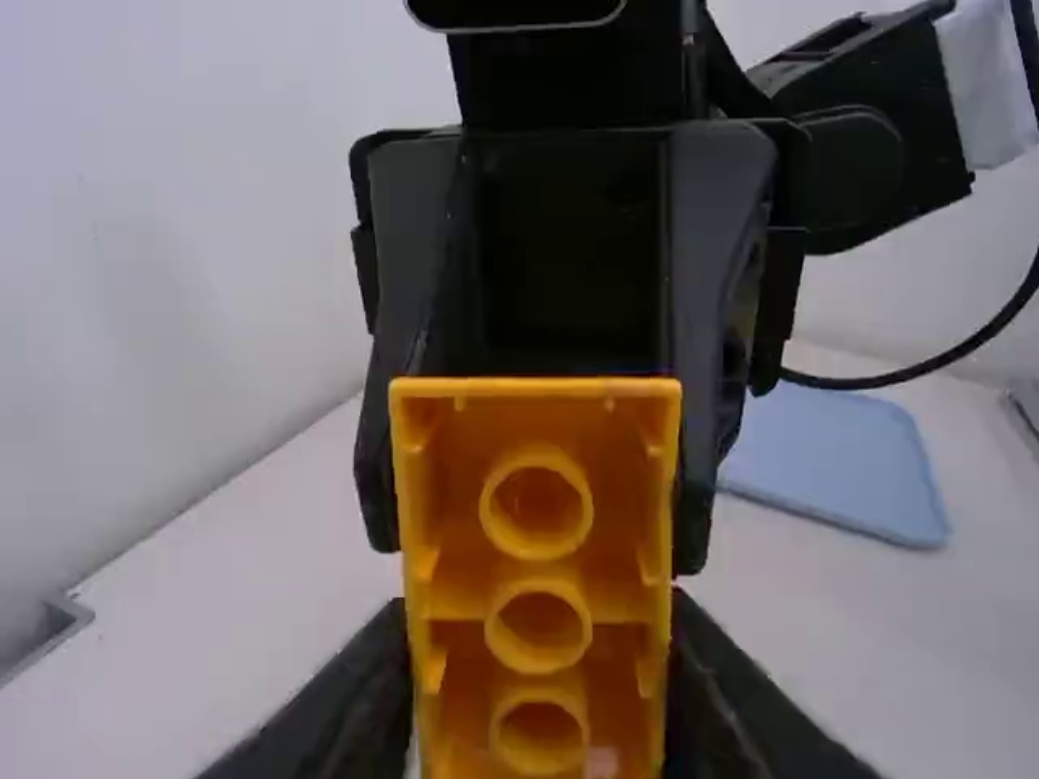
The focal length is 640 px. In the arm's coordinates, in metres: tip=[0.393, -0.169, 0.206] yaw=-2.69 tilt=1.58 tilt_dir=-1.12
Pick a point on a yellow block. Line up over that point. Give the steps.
Yellow block: at (536, 479)
Spot straight below the gripper: (536, 625)
Error right in the picture ≈ -0.002 m
Error up in the picture ≈ -0.004 m
Picture right, in the arm's axes = (cos(yaw), sin(yaw)) = (cos(-2.69), sin(-2.69)) = (-0.900, -0.436)
Picture up, in the arm's axes = (-sin(yaw), cos(yaw)) = (0.436, -0.900)
Move = error right × picture right + error up × picture up = -0.002 × (-0.900, -0.436) + (-0.004) × (0.436, -0.900) = (0.000, 0.004) m
Target = tip + move = (0.393, -0.169) + (0.000, 0.004) = (0.393, -0.165) m
Length of the move = √(0.000² + 0.004²) = 0.004 m
Lined up to begin with (within 0.02 m)? 0.004 < 0.02, so yes
